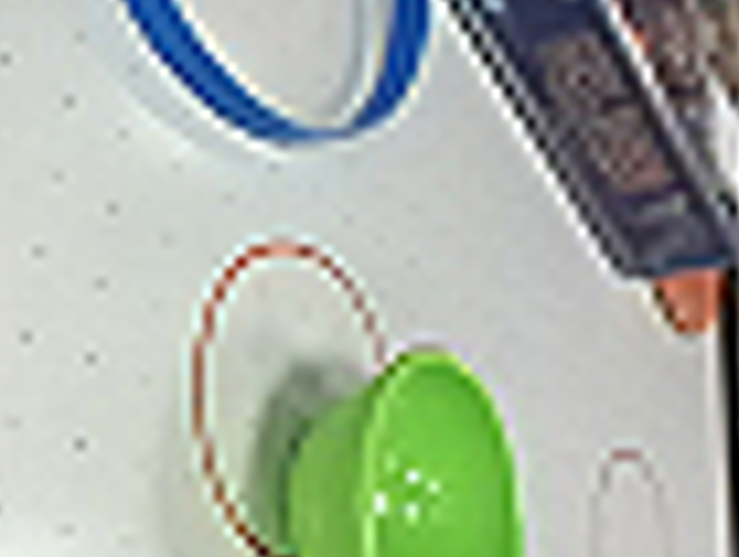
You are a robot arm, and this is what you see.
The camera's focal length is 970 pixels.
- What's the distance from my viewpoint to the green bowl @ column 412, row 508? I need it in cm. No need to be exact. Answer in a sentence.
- From the viewpoint of this photo, the green bowl @ column 412, row 508 is 40 centimetres away.
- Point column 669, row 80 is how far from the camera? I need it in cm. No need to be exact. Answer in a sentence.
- The camera is separated from point column 669, row 80 by 58 centimetres.
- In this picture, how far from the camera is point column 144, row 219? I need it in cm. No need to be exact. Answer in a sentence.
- From the lens, point column 144, row 219 is about 32 centimetres away.
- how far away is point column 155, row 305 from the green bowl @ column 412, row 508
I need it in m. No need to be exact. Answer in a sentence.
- In the real scene, the green bowl @ column 412, row 508 and point column 155, row 305 are separated by 0.15 metres, point to point.
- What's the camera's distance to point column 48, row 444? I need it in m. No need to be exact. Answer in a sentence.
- Measured from the camera, point column 48, row 444 is 0.27 metres away.
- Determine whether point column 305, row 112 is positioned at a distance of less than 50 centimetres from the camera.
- yes
